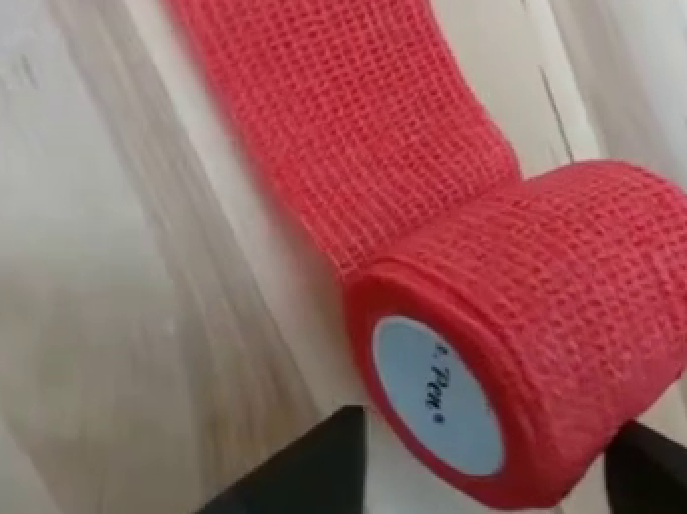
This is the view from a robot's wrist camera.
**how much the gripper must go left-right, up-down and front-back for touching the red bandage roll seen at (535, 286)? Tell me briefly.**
0.1 inches right, 1.2 inches up and 0.5 inches back, gripper frame.

